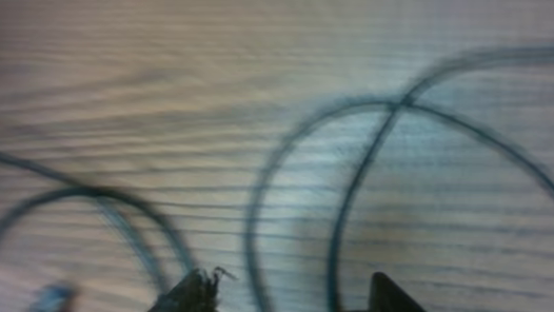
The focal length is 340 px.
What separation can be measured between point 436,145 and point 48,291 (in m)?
0.229

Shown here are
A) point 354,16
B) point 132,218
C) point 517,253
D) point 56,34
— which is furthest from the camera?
point 56,34

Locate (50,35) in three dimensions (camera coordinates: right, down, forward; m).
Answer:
(-0.141, -0.075, 0.221)

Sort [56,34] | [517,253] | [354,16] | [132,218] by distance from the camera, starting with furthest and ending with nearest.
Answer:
[56,34] > [132,218] > [354,16] > [517,253]

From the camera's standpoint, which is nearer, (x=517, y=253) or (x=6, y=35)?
(x=517, y=253)

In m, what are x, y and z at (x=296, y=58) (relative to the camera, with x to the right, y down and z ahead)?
(0.010, -0.050, 0.178)

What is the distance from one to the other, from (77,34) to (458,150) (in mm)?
226

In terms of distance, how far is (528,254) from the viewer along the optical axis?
0.467 feet

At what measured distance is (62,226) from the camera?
0.675 feet

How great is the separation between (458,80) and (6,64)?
0.268 m

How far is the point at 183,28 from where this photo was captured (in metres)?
0.197

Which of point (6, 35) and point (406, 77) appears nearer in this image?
point (406, 77)

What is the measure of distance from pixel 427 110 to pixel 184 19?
0.460 ft

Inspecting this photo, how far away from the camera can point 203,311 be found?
3.18 inches

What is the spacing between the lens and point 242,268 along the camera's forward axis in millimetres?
175

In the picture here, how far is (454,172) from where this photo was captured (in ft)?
0.502

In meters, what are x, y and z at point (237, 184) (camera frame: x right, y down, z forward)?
(-0.020, 0.015, 0.180)

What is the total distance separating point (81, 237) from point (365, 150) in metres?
0.168

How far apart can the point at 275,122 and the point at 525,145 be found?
11.7 cm

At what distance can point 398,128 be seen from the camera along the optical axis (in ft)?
0.529

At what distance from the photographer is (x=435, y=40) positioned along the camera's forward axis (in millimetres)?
161

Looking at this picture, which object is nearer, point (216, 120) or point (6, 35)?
point (216, 120)

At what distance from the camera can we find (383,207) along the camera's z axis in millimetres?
160
